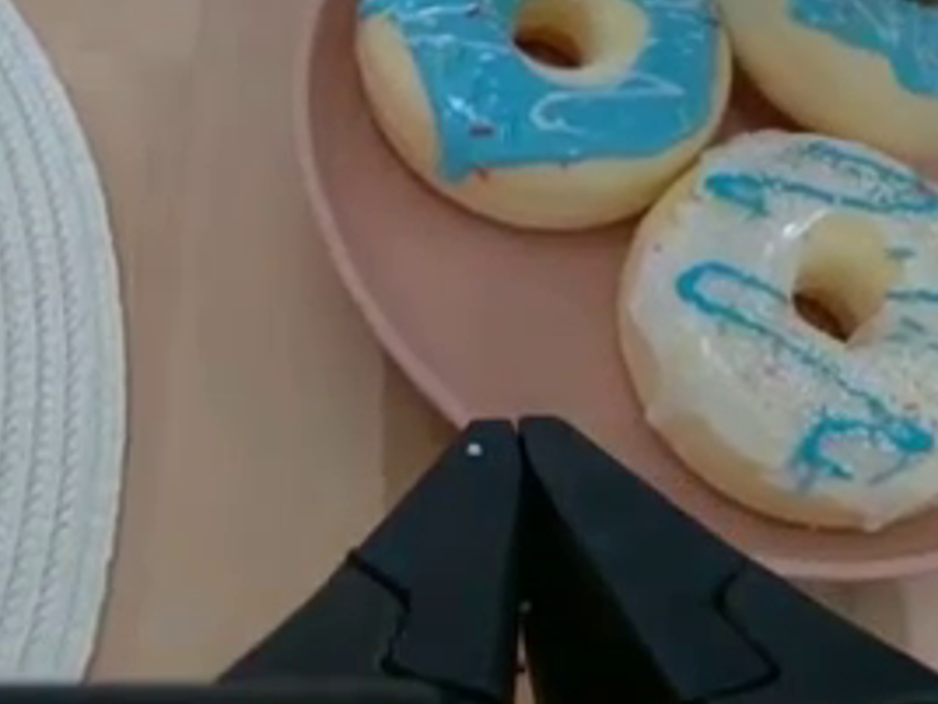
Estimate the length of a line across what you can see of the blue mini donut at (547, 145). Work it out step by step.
True span ≈ 7.8 cm
Edges: (362, 59), (726, 59)
Span in the image = 726 − 362 = 364 px
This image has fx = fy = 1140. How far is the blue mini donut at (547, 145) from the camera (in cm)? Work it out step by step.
Distance = focal length × true span / span in the image = 1140 × 7.8 / 364 = 24.4 cm
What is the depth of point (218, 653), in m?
0.200
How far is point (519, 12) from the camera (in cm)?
24.6
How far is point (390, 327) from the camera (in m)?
0.210
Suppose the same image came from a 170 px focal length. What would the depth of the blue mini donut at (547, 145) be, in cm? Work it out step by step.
Distance = focal length × true span / span in the image = 170 × 7.8 / 364 = 3.6 cm
